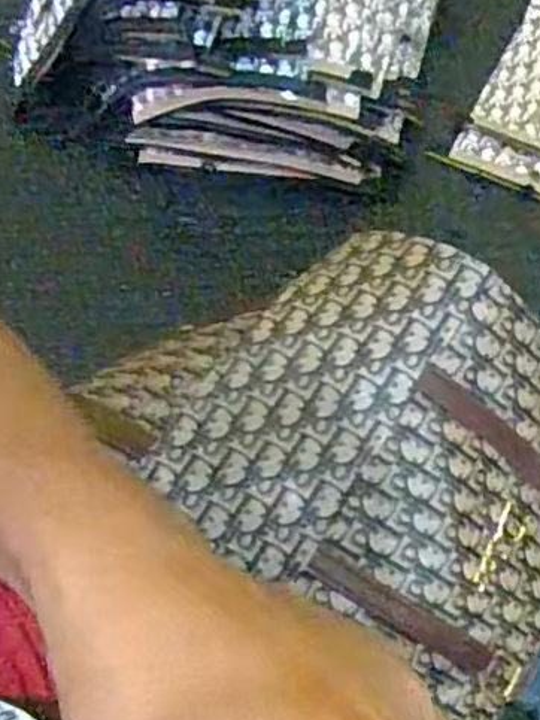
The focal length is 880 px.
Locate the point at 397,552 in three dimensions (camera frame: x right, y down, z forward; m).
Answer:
(0.064, 0.095, 0.433)

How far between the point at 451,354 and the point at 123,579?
246 millimetres

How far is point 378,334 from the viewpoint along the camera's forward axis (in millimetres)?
443

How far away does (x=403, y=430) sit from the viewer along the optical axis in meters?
0.434

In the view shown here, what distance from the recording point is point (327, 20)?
2.379ft

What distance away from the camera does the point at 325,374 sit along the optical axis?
1.449 ft

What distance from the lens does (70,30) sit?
780 millimetres

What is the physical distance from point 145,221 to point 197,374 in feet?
1.405

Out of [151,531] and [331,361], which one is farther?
[331,361]

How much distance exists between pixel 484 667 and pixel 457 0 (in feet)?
2.138

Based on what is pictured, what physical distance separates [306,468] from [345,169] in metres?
0.422

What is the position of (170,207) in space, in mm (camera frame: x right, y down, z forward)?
(-89, -143, 851)

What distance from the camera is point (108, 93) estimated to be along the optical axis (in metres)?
0.796

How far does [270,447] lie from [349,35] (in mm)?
431

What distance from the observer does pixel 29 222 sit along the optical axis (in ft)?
2.960

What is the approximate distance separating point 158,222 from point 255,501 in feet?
1.590

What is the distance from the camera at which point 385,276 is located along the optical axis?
1.510 ft

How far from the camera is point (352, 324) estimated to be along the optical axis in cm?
45.0

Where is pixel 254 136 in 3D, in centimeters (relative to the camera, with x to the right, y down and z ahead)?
(-1.1, -19.8, 79.1)
